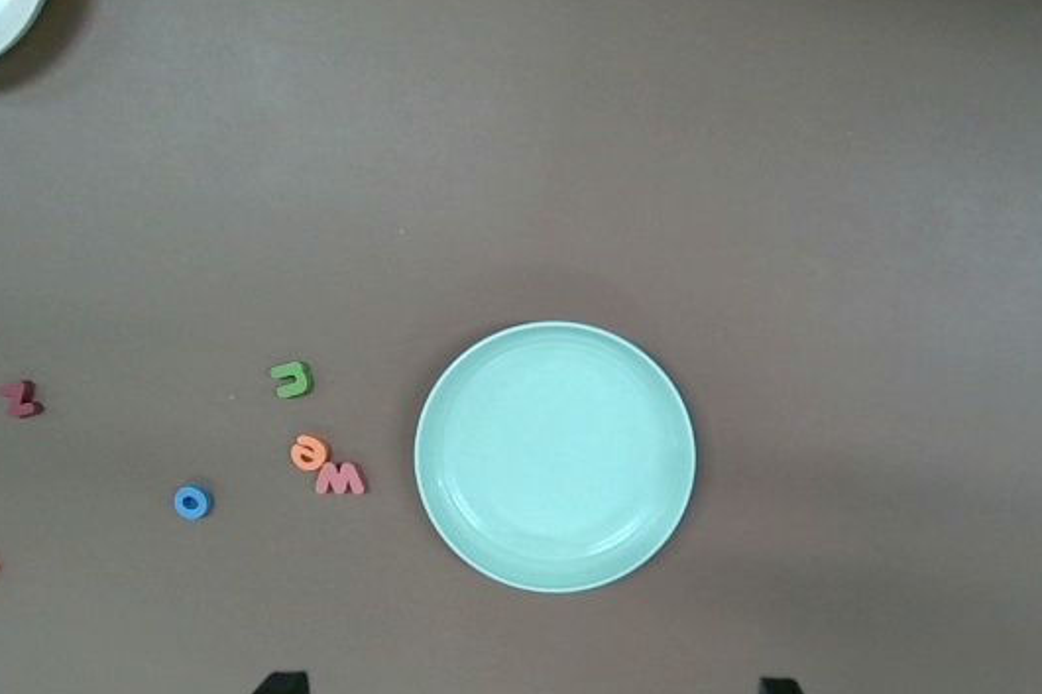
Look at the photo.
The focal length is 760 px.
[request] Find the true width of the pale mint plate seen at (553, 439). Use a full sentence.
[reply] For the pale mint plate seen at (553, 439), the width is 7.8in.
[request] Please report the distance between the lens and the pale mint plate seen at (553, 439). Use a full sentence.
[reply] The pale mint plate seen at (553, 439) lies at roughly 22.0in from the camera.
